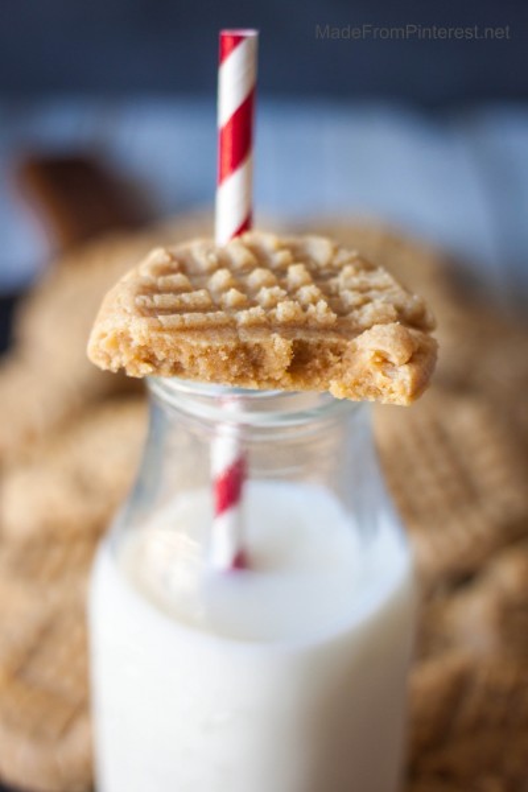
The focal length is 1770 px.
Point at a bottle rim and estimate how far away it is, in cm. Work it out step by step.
Pixel: (250, 401)
Edges: (152, 394), (363, 409)
Apparent size = √((363 − 152)² + (409 − 394)²) = 212 px
True size ≈ 4.0 cm
Distance from the camera = focal length × true size ÷ apparent size = 1770 × 4.0 ÷ 212 = 33.4 cm
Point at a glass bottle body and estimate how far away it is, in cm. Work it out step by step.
Pixel: (264, 622)
Edges: (236, 788), (272, 396)
Apparent size = √((272 − 236)² + (788 − 396)²) = 394 px
True size ≈ 8.1 cm
Distance from the camera = focal length × true size ÷ apparent size = 1770 × 8.1 ÷ 394 = 36.4 cm
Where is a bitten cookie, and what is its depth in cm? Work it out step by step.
Pixel: (268, 320)
Edges: (102, 306), (429, 333)
Apparent size = √((429 − 102)² + (333 − 306)²) = 328 px
True size ≈ 5.7 cm
Distance from the camera = focal length × true size ÷ apparent size = 1770 × 5.7 ÷ 328 = 30.8 cm
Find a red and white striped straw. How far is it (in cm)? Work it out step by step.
Pixel: (223, 232)
Edges: (227, 565), (239, 31)
Apparent size = √((239 − 227)² + (565 − 31)²) = 534 px
True size ≈ 9.9 cm
Distance from the camera = focal length × true size ÷ apparent size = 1770 × 9.9 ÷ 534 = 32.8 cm
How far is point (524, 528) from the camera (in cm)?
46.4
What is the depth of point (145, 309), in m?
0.305
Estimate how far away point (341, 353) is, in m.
0.306
